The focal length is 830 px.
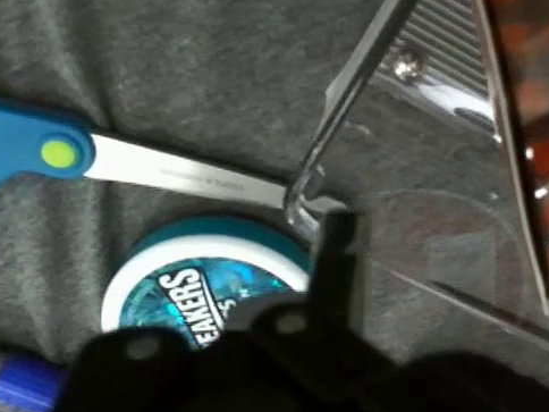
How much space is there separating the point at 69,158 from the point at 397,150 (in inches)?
4.01

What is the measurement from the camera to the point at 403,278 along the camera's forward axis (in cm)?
29.1

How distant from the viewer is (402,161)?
27.4 centimetres

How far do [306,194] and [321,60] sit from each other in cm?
4.8

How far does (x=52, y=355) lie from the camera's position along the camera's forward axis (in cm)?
32.9

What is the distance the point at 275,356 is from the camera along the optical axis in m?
0.112

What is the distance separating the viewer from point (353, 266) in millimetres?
134

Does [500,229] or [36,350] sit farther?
[36,350]

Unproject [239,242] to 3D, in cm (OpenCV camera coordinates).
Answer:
(-1.0, 1.2, 27.8)

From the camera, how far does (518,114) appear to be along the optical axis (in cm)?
15.8

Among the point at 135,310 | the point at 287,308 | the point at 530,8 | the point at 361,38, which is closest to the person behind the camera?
the point at 287,308

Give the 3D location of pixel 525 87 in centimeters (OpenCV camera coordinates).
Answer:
(4.9, -2.3, 15.7)

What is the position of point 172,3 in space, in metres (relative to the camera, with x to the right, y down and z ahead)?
(-0.029, -0.060, 0.254)

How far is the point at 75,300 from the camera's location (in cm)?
31.8

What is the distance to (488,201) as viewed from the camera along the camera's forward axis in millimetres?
278

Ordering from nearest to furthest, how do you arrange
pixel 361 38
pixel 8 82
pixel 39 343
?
pixel 361 38 → pixel 8 82 → pixel 39 343

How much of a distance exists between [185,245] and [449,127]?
0.306 feet

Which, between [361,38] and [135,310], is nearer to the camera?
[361,38]

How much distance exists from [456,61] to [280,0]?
0.185 ft

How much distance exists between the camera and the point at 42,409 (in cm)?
32.8

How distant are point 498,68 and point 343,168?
119 millimetres

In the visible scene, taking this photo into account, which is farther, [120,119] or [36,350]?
[36,350]

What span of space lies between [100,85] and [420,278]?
0.123m
